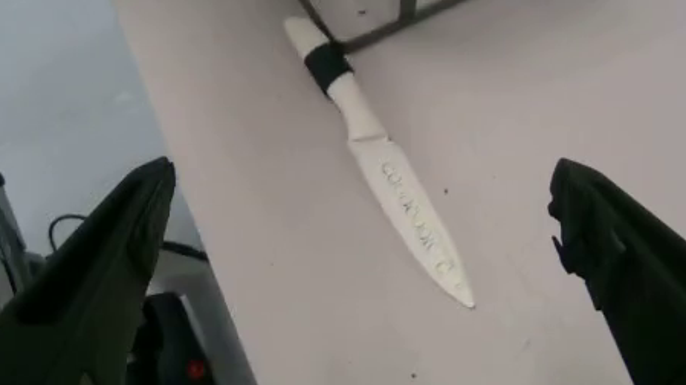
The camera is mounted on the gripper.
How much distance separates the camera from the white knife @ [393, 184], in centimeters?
27.5 centimeters
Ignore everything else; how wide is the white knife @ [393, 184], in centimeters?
2.5 centimeters
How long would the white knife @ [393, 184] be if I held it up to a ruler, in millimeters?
190 millimeters
